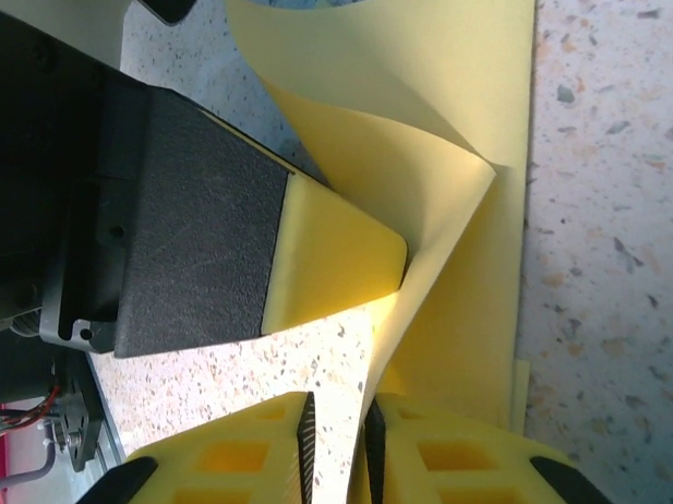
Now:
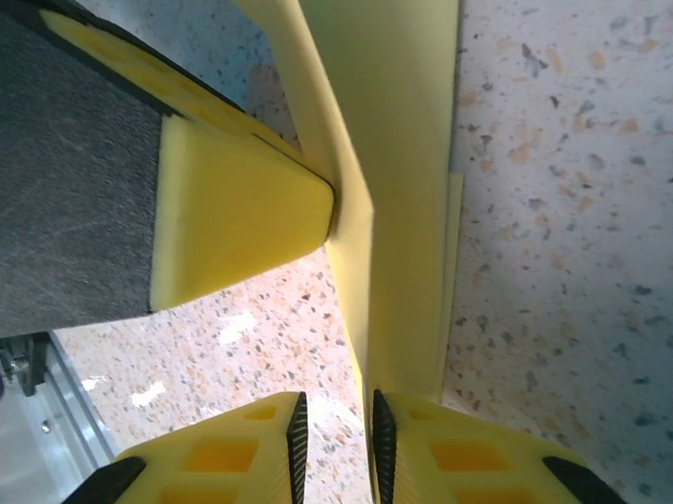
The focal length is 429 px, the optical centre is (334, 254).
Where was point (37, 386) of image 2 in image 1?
[86, 462]
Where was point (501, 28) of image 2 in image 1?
[590, 218]
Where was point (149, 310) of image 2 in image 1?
moved
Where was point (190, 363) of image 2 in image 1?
hidden
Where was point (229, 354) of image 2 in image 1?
hidden
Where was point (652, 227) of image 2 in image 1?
out of view
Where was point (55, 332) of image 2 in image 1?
[110, 412]
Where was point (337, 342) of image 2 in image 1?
hidden
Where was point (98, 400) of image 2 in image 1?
hidden
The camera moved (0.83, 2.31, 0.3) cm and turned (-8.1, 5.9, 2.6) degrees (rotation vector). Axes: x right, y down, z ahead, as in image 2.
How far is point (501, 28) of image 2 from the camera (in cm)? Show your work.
In image 1: (590, 218)
Lens distortion: small
Without the rotation = (590, 218) rotated by (8.1, -5.9, -2.6) degrees = (535, 149)
Parallax in y = 149 - 28 = 121 px
Pixels from centre = 149 - 254 = -105 px
Depth = (focal length · move down - pixels from centre · move ahead) / parallax = (429 · 2.31 - (-105) · 0.3) / 121 = (990.99 - (-31.5)) / 121 = 1022.49 / 121 = 8.5 cm
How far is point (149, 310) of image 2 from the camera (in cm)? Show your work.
In image 1: it moved, so can't triangulate
Estimated depth ≈ 7.7 cm
